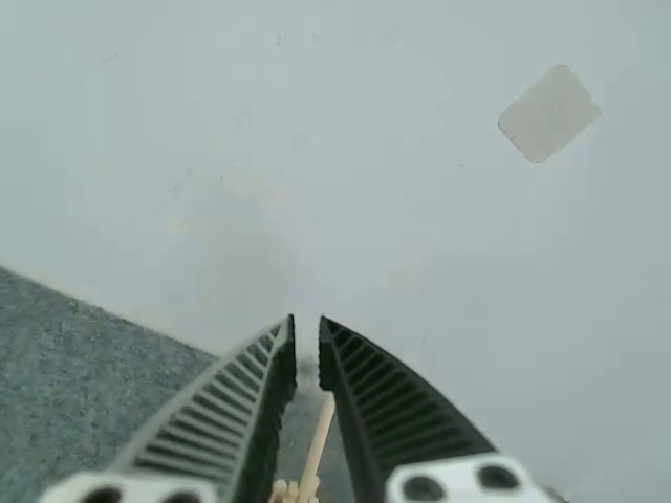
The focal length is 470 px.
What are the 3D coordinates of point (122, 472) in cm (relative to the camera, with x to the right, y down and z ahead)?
(-3.3, 3.5, 7.5)

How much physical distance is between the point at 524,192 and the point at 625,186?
0.270ft

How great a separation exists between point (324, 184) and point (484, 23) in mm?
157

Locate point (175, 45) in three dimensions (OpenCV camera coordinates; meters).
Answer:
(-0.101, -0.132, 0.305)

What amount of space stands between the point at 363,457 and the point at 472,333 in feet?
1.428

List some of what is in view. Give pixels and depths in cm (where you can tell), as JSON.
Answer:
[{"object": "pale wall", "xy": [419, 210], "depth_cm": 39.6}, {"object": "wooden chopstick", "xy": [317, 445]}]

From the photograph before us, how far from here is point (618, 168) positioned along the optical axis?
381 mm

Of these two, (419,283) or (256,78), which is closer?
(256,78)

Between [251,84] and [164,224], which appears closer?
[251,84]

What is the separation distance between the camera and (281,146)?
0.353 meters

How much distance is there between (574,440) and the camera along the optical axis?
2.056ft

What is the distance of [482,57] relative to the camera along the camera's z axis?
32.5 cm

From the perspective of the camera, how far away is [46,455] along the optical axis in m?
0.334

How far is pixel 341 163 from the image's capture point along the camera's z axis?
36.5 cm

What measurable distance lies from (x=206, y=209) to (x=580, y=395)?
48.1 centimetres

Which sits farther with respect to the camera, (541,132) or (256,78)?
(541,132)

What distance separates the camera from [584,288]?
45.8 cm

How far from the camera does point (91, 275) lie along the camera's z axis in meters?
0.412
